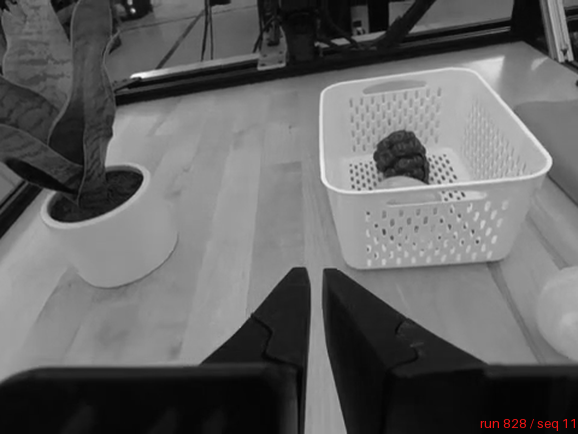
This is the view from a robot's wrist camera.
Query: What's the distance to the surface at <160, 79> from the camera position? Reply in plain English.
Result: Estimated at 73.7 cm.
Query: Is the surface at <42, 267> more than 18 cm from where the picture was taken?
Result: yes
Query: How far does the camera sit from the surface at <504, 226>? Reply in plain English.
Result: It's 27.2 cm away.
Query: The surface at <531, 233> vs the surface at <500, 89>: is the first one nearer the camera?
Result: yes
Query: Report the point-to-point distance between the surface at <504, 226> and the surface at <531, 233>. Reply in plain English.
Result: roughly 6.7 cm
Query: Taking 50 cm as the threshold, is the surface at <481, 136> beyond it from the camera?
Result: no
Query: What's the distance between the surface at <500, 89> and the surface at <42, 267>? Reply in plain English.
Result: The distance is about 59.0 cm.
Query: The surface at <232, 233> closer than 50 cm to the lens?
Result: yes
